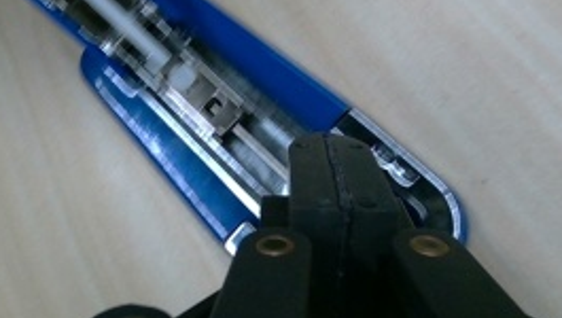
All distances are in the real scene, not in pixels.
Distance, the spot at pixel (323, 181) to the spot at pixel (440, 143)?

72 mm

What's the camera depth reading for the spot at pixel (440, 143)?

142 mm

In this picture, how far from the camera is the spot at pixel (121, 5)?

149 mm

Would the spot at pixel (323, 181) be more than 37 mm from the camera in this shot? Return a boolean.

true

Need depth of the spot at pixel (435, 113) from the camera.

144 mm

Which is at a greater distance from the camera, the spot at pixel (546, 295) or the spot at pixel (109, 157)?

the spot at pixel (109, 157)

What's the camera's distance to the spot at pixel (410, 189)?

136 mm

